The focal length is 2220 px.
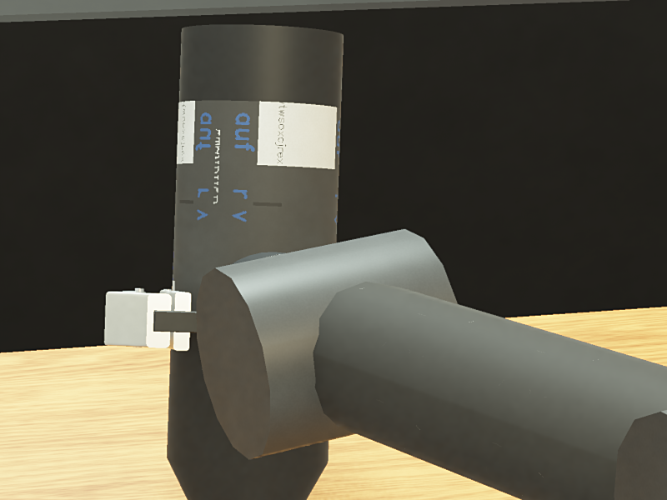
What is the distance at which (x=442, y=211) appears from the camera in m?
2.014

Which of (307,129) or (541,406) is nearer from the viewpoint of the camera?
(541,406)

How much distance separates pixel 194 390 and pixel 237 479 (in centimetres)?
5.2

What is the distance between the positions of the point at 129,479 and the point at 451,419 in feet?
1.570

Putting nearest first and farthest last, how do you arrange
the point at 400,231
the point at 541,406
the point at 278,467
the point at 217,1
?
the point at 541,406, the point at 400,231, the point at 278,467, the point at 217,1

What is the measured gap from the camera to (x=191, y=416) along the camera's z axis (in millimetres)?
1172

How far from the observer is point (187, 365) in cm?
117.6

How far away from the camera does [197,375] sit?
1.170 meters

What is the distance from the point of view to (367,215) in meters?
1.998

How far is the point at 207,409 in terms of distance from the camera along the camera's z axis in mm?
1166

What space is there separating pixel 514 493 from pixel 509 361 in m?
0.051

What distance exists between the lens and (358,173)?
1964 millimetres

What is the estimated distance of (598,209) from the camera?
2055 millimetres

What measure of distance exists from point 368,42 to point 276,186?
72.9 centimetres

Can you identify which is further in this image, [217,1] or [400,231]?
[217,1]

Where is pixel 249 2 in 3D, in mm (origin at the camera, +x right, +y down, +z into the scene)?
(-69, -205, 1835)

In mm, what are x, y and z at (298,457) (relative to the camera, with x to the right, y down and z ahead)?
(-19, 110, 1171)

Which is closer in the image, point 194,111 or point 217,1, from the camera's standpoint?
point 194,111

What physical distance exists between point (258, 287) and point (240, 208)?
0.779ft

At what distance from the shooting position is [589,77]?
195.1cm

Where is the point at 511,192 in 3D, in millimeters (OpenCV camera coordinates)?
(162, -52, 2018)

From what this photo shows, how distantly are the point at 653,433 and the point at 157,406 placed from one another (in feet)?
2.120

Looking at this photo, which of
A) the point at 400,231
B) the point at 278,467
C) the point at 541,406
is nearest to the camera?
the point at 541,406
